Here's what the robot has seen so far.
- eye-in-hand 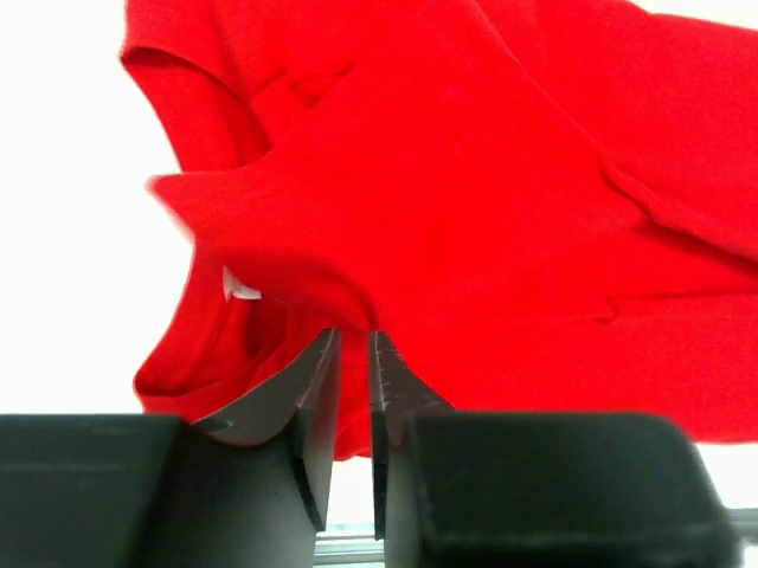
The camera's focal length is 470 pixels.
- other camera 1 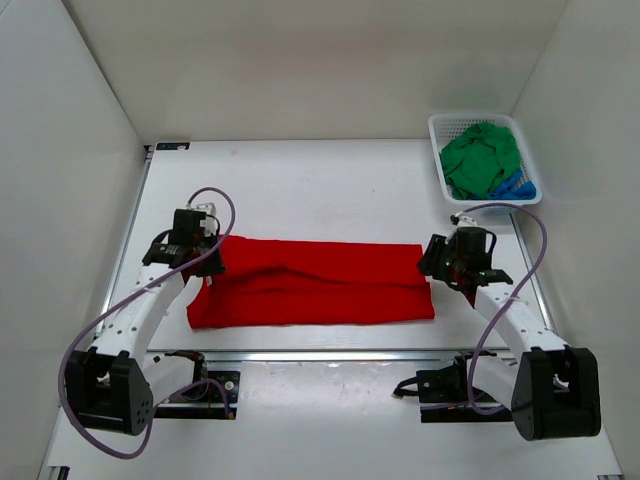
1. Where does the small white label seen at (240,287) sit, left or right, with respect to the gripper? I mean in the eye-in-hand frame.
left
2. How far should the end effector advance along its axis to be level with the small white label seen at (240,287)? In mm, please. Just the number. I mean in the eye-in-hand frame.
61
